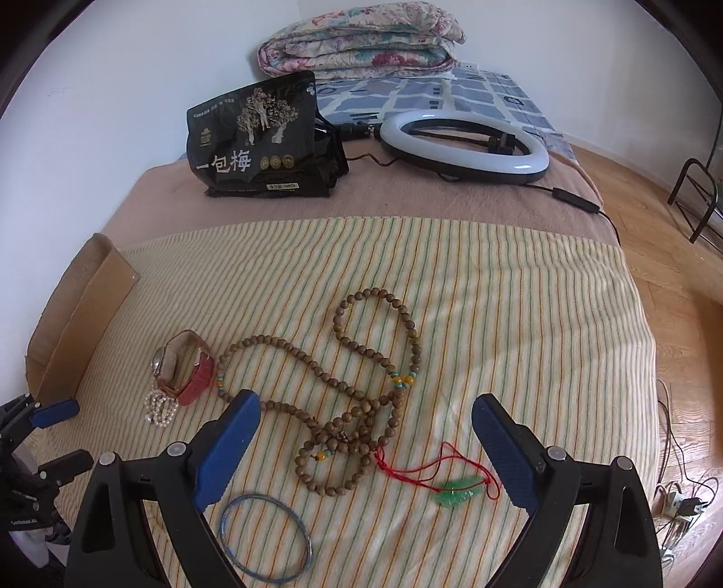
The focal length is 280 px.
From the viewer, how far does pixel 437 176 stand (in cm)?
30.1

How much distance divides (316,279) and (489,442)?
18.5cm

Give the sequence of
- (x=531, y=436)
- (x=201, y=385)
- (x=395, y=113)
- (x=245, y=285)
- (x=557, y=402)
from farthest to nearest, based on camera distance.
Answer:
(x=395, y=113), (x=245, y=285), (x=201, y=385), (x=557, y=402), (x=531, y=436)

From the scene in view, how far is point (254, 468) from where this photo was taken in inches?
6.32

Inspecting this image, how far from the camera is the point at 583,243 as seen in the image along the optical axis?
0.704 ft

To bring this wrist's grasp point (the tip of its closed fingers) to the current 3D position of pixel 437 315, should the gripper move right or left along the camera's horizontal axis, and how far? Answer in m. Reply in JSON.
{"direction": "right", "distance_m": 0.054}

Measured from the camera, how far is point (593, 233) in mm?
229

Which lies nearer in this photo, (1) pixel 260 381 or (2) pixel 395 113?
(1) pixel 260 381

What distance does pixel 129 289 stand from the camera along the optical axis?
0.278 meters

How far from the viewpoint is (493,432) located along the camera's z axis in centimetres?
8.7

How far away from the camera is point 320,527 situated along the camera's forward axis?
0.137 metres

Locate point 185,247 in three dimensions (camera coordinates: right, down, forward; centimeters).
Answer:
(-22.8, -8.6, 29.7)

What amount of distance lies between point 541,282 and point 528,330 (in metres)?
0.051

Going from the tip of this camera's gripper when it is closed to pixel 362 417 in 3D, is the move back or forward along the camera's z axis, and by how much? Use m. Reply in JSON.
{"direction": "forward", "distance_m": 0.042}

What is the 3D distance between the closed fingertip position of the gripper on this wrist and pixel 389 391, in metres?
0.053

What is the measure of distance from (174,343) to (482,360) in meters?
0.252

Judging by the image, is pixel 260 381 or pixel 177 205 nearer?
pixel 260 381

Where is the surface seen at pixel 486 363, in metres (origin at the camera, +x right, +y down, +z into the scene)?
(0.085, 0.034, 0.176)

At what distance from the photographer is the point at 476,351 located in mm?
182

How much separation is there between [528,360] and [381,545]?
0.516 feet

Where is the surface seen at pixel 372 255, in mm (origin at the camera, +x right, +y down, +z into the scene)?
(8, -51, 240)

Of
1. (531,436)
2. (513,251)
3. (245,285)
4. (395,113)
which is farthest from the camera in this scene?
(395,113)

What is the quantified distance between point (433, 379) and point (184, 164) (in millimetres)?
678

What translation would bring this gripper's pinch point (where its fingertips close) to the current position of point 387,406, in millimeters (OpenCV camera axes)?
(15, 23, 44)

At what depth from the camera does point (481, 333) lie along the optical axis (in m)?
0.188

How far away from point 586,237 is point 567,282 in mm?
93
